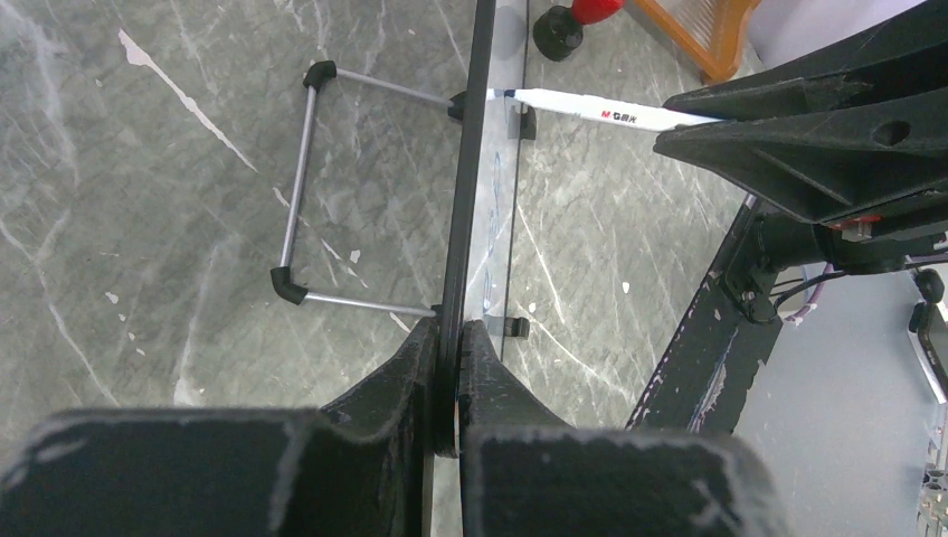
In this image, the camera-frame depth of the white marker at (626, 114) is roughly 19.9 cm.
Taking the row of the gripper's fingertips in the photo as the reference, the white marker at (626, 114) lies above it.
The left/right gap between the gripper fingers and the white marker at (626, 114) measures 6.9 cm to the right.
